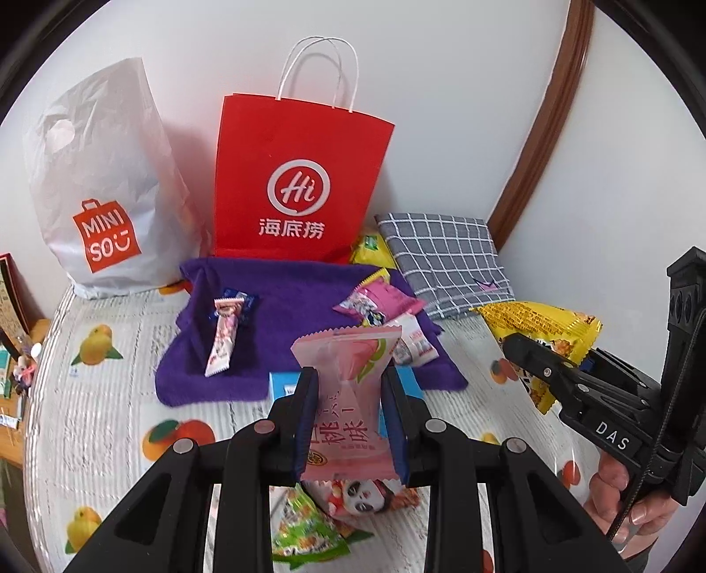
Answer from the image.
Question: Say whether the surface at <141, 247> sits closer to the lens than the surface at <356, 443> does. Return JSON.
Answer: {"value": false}

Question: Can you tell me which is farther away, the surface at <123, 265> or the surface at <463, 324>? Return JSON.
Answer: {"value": "surface at <463, 324>"}

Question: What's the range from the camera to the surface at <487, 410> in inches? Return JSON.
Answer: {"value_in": 13.4}

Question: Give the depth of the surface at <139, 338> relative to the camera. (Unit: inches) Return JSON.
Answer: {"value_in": 10.5}

